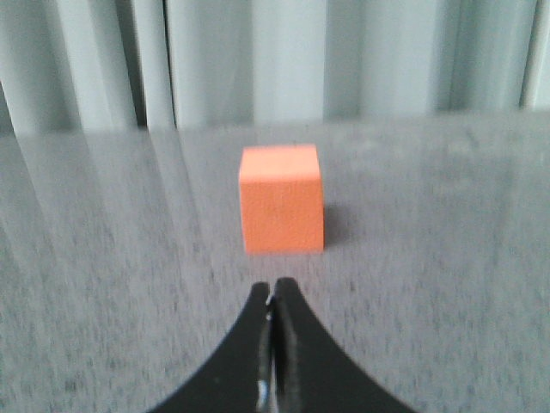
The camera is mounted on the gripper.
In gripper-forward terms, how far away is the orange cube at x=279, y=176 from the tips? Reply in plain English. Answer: Along the gripper's pointing direction, the orange cube at x=279, y=176 lies ahead of the fingertips by 0.184 m.
